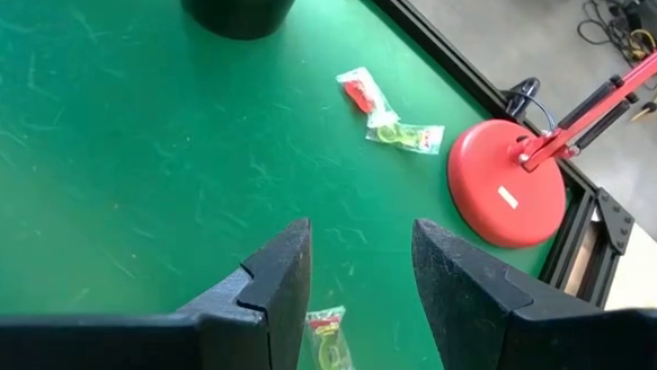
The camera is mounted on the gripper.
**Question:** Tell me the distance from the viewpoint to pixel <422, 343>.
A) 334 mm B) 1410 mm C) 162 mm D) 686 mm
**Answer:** A

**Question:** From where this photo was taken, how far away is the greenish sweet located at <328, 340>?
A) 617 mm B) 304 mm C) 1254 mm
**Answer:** B

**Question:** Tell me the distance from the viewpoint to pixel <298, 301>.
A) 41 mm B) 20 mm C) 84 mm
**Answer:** C

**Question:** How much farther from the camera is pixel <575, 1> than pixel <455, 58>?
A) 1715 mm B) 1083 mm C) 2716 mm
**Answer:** A

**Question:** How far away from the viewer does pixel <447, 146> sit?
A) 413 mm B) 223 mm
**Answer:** A

